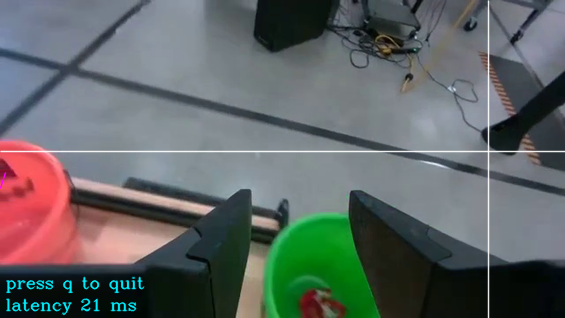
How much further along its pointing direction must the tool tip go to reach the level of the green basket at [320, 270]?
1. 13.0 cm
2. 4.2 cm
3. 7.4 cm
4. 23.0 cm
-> 4
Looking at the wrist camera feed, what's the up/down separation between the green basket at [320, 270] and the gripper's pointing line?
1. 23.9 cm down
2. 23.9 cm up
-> 1
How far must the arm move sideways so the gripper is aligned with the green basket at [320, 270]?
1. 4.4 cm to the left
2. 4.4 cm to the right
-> 2
